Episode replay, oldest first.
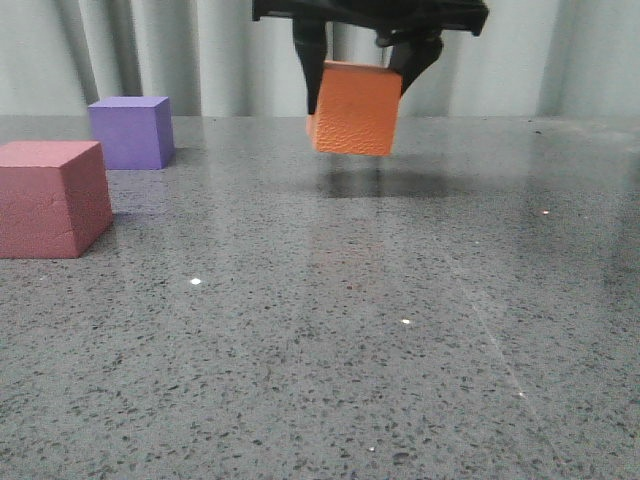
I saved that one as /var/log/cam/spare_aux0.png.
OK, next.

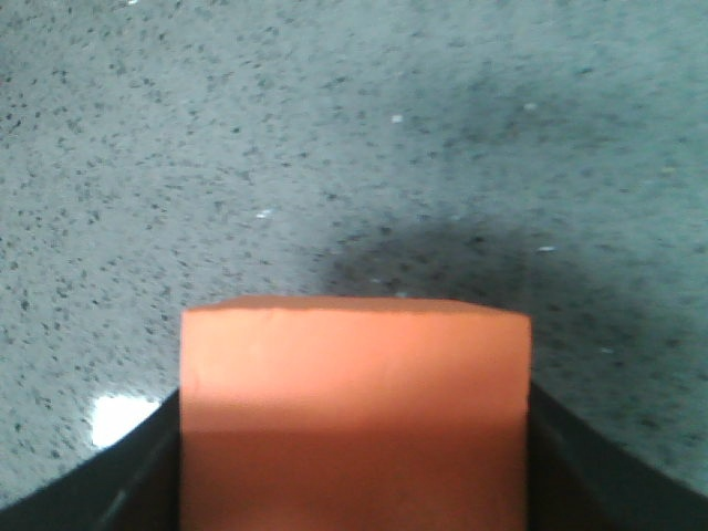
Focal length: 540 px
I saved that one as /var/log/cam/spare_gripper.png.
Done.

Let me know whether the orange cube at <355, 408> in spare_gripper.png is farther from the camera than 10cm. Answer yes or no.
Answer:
no
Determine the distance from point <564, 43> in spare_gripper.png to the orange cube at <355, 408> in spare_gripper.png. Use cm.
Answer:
17.1
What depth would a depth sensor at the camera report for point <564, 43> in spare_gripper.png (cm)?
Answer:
19.9
